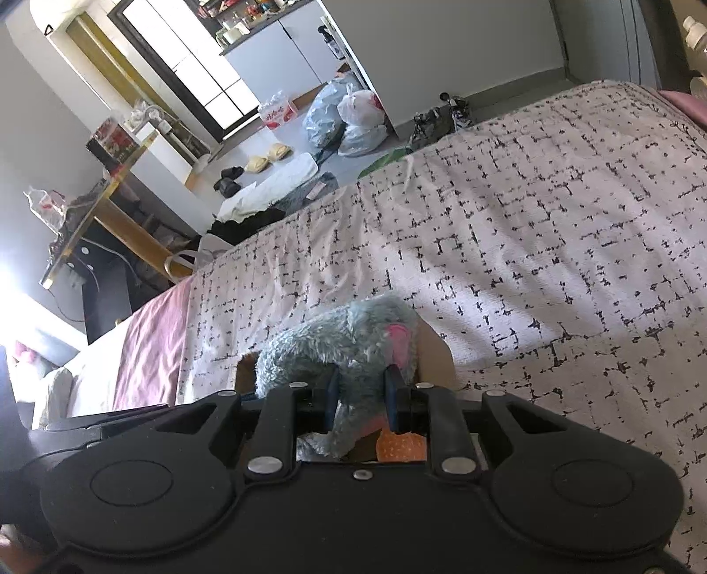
Input: Quick one: how much further out is the spot at (457, 115) than the plush toy located at (349, 340)?
[a] 197.9 cm [b] 99.6 cm [c] 25.2 cm [d] 50.1 cm
Output: b
Input: what depth is the cardboard box located at (435, 353) at
[a] 19.5 cm [b] 9.2 cm
Output: a
Input: is the spot at (155, 117) behind the spot at (506, 450) depth-wise
[a] Yes [b] No
Output: a
Input: Answer this for the image: the spot at (338, 151) closer to the camera than the spot at (138, 98)?
[a] No [b] Yes
Output: b
Input: Tell me the distance from the viewpoint to the spot at (604, 320).
[a] 23.3 cm [b] 71.9 cm [c] 41.0 cm [d] 13.3 cm
Output: a
